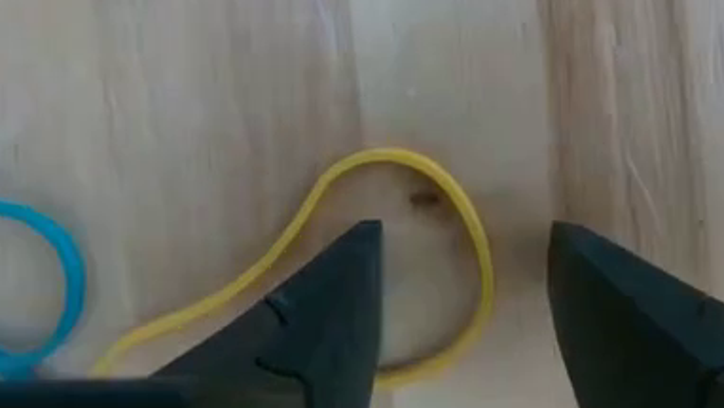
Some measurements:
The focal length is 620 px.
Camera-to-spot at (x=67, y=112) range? About 9.4cm.
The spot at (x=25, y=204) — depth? About 9.8cm.
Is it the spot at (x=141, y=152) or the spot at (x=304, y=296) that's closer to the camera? The spot at (x=304, y=296).
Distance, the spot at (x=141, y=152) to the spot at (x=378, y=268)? About 3.9cm.
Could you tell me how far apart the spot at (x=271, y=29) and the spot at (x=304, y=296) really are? About 4.0cm.
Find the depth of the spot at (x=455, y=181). About 9.1cm.
